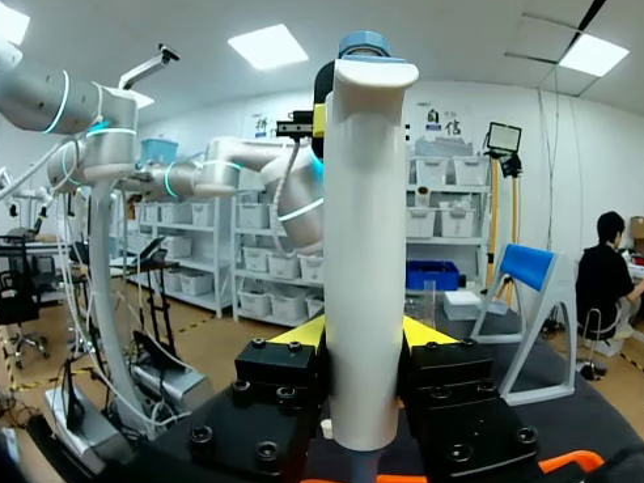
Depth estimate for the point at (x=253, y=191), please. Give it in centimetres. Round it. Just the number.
305
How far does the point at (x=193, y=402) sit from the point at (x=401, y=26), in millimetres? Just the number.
2767
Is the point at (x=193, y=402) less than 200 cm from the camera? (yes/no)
Yes.
